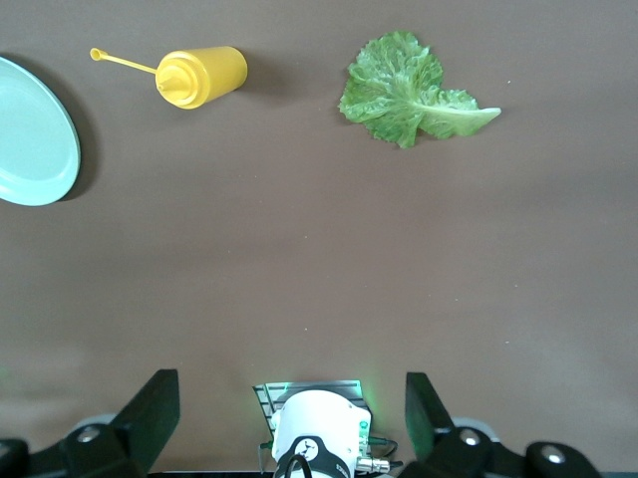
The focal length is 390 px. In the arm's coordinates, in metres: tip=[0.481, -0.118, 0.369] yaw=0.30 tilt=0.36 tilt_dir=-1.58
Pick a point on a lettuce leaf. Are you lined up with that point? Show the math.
Lettuce leaf: pixel (393, 95)
Going straight down, the gripper lands at: (342, 158)
Offset right in the picture: about 0.057 m
Offset up in the picture: about 0.081 m
Picture right, in the arm's axes = (cos(yaw), sin(yaw)) = (cos(0.30), sin(0.30)) = (0.955, 0.296)
Picture up, in the arm's axes = (-sin(yaw), cos(yaw)) = (-0.296, 0.955)
Move = offset right * picture right + offset up * picture up = 0.057 * (0.955, 0.296) + 0.081 * (-0.296, 0.955) = (0.030, 0.094) m
New position = tip + move = (0.481, -0.118) + (0.030, 0.094) = (0.511, -0.024) m
Length of the move = sqrt(0.030^2 + 0.094^2) = 0.099 m
Lined up (within 0.02 m)? 0.099 >= 0.02, so no
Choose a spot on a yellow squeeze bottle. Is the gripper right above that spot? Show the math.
Yellow squeeze bottle: pixel (191, 77)
Going straight down, the gripper lands at: (342, 158)
Offset right in the picture: about -0.122 m
Offset up in the picture: about 0.107 m
Picture right, in the arm's axes = (cos(yaw), sin(yaw)) = (cos(0.30), sin(0.30)) = (0.955, 0.296)
Picture up, in the arm's axes = (-sin(yaw), cos(yaw)) = (-0.296, 0.955)
Move = offset right * picture right + offset up * picture up = -0.122 * (0.955, 0.296) + 0.107 * (-0.296, 0.955) = (-0.148, 0.066) m
New position = tip + move = (0.481, -0.118) + (-0.148, 0.066) = (0.333, -0.052) m
Length of the move = sqrt((-0.148)^2 + 0.066^2) = 0.162 m
Lined up (within 0.02 m)? 0.162 >= 0.02, so no
